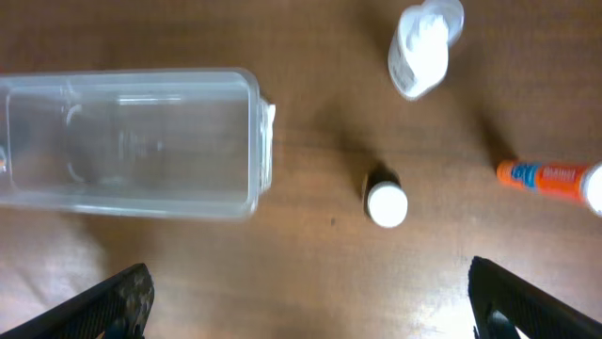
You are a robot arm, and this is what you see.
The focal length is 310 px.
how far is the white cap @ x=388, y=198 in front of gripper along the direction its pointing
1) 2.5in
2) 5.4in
2
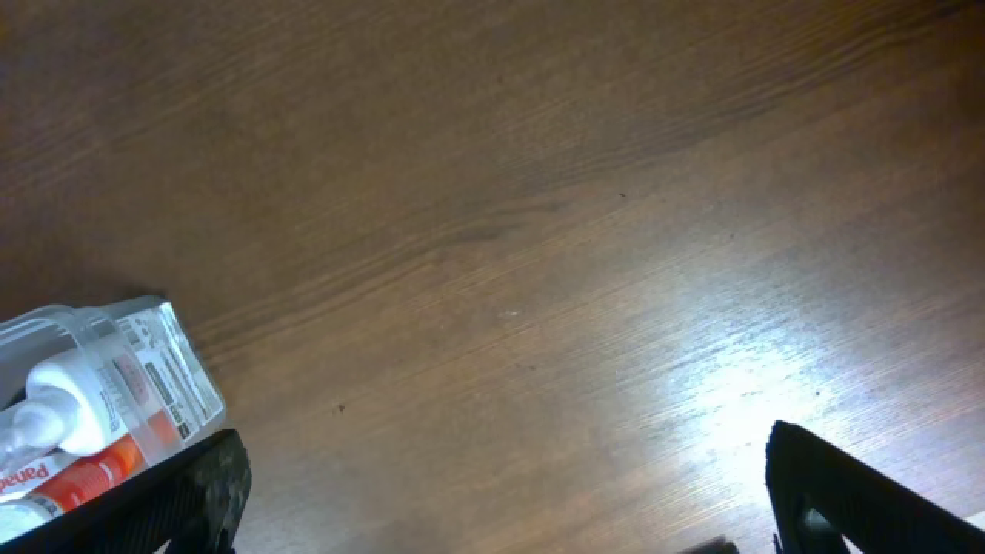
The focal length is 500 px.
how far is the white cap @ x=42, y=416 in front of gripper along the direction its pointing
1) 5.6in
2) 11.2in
1
